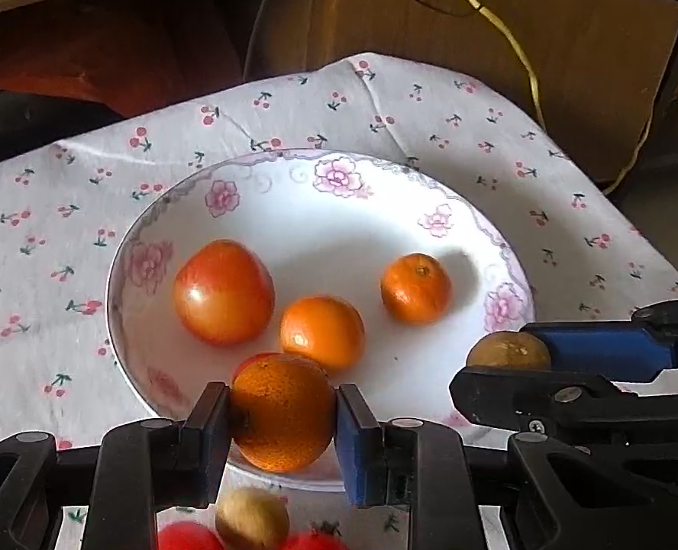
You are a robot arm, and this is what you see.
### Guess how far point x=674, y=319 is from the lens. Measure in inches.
5.8 in

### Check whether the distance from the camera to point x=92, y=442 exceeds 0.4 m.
no

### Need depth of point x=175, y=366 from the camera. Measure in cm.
21.7 cm

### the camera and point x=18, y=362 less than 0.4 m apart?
yes

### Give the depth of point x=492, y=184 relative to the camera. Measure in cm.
34.6 cm

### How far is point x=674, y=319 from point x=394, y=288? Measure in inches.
4.9 in

